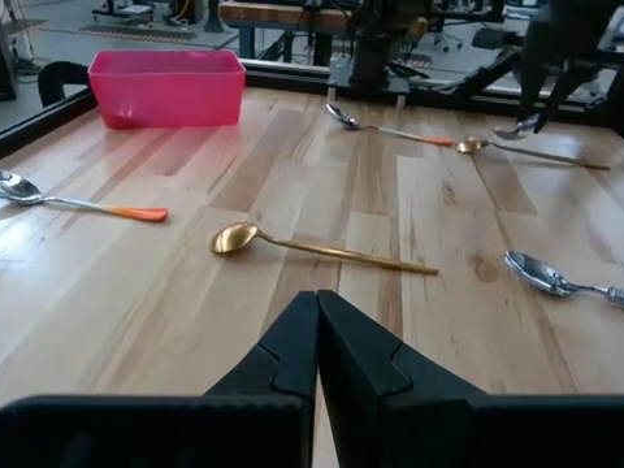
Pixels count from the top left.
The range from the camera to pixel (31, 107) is 288.5 centimeters.
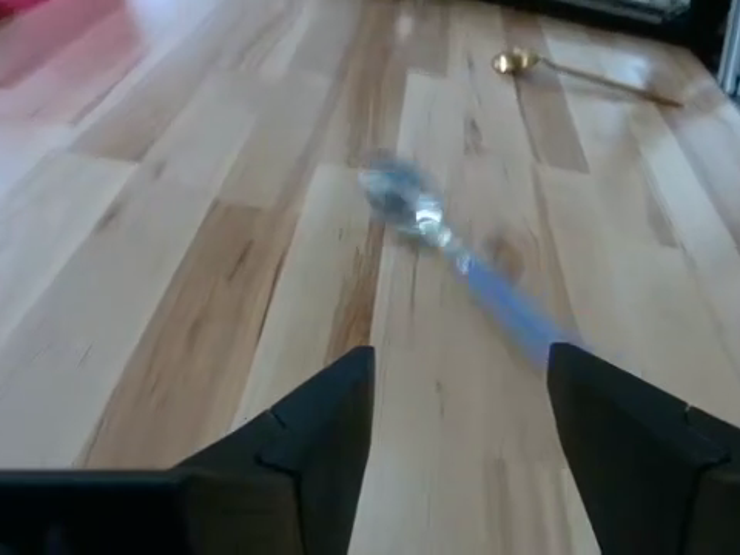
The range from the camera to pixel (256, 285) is 22.7 centimeters.
